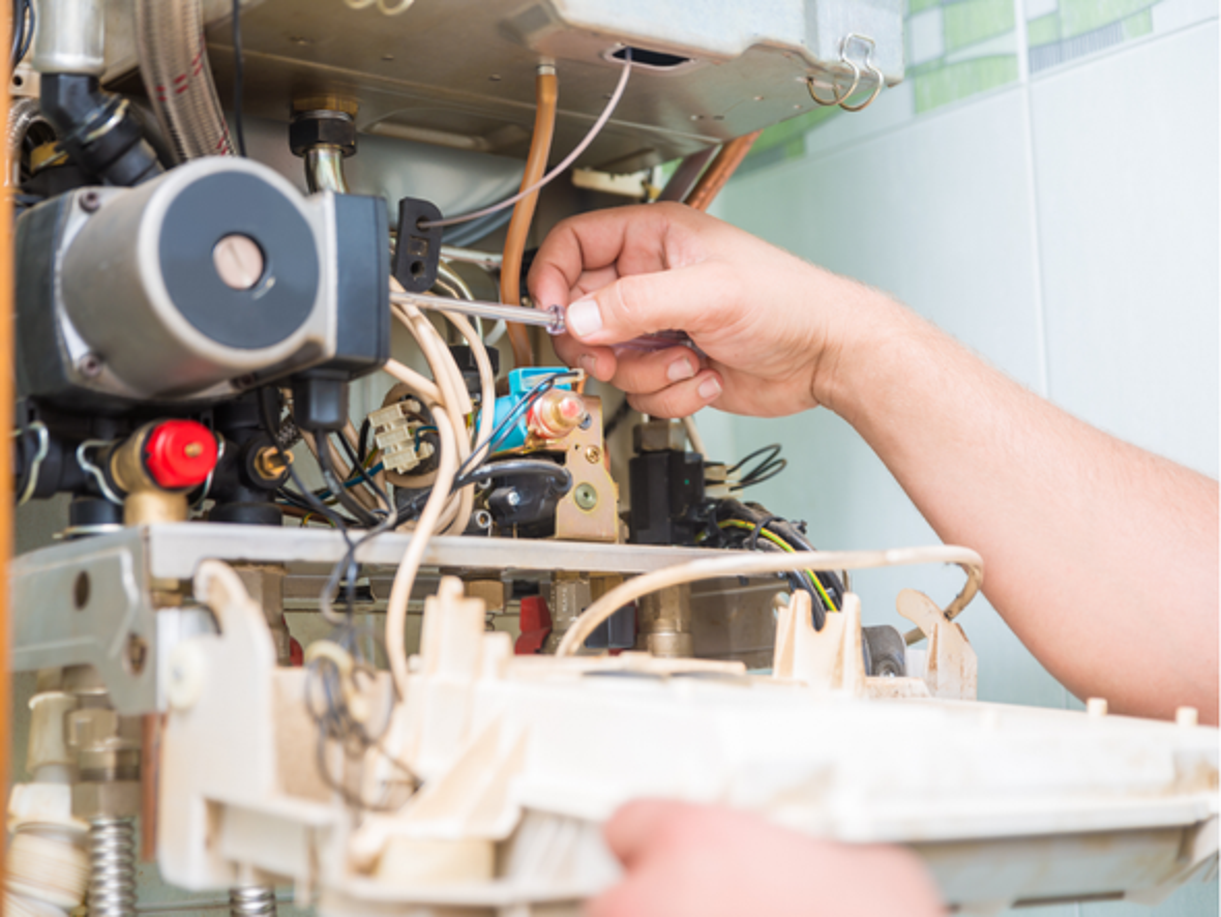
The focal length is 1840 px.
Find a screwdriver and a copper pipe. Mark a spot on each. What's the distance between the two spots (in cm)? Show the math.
Screwdriver: at (534, 319), depth ≈ 102.6 cm
Copper pipe: at (528, 210), depth ≈ 106.3 cm
Offset across the image ≈ 6.6 cm
Depth offset = 106.3 - 102.6 = 3.7 cm
Total distance = √(offset across the image² + depth offset²) = √(6.6² + 3.7²) = 7.6 cm
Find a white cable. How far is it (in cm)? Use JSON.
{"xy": [770, 566], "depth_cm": 87.2}
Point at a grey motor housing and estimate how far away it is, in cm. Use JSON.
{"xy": [183, 299], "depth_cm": 75.2}
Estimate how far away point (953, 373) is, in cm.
108.9
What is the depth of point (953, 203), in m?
1.44
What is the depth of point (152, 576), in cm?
76.1
